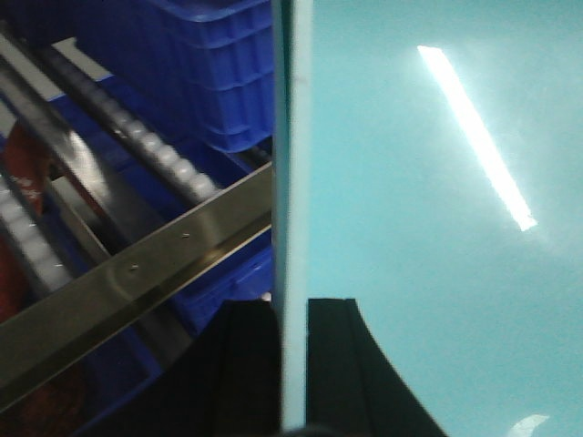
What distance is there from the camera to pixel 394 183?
0.172m

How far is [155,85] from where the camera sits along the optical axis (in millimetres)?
577

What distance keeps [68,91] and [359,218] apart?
26.75 inches

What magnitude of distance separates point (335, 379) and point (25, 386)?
41.3cm

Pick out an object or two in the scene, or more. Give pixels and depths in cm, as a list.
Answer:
- steel shelf rail (137, 273): 43.4 cm
- deep royal-blue ribbed crate (215, 73): 47.6 cm

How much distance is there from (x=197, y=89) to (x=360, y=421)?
485mm

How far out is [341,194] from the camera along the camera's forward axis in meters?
0.165

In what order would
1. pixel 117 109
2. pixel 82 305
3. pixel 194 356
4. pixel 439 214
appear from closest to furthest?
pixel 194 356 → pixel 439 214 → pixel 82 305 → pixel 117 109

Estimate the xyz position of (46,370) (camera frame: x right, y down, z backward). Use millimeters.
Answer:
(-208, 152, -402)

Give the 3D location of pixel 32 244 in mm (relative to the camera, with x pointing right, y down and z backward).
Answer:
(-256, 47, -466)

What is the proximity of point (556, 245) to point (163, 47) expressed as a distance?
1.491ft

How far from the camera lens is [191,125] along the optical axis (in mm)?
565

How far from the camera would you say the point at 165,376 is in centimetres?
7.7

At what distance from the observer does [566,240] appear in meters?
0.198

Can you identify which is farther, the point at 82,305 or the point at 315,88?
the point at 82,305

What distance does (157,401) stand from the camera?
7.1cm

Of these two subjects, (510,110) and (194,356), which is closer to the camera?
(194,356)

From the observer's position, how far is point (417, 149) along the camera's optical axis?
17.9 centimetres
